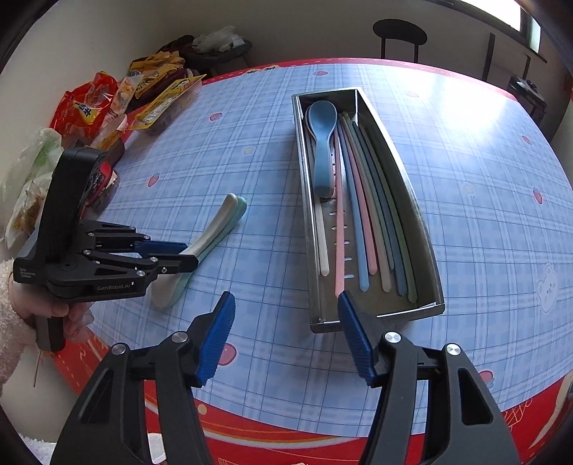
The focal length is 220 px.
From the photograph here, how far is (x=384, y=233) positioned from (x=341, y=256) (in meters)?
0.047

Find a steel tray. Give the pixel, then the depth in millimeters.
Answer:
(425, 250), 141 millimeters

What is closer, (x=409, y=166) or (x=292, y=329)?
(x=292, y=329)

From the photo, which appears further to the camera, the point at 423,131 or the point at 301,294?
the point at 423,131

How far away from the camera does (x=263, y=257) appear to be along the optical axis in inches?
8.36

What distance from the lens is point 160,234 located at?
258mm

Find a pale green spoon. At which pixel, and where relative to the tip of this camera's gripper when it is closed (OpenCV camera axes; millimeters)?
[229, 223], offset (-59, -52, 95)

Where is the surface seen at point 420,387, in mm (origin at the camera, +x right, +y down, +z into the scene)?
(116, 127, 128)

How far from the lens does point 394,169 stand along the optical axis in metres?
0.183

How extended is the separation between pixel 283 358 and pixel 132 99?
98.0cm

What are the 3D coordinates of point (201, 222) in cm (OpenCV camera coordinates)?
(-9.9, -1.8, 24.9)

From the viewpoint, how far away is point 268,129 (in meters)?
0.294

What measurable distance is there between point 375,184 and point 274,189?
0.365 feet

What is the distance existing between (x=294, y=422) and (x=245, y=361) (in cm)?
7.3

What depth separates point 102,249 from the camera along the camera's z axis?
0.532ft

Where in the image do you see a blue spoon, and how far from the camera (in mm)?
(322,142), 224 mm

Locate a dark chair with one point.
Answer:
[399,36]

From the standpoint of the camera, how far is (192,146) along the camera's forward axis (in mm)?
326

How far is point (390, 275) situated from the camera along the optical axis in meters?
0.177

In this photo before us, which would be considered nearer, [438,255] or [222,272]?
[438,255]

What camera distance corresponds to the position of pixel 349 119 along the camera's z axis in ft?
0.860
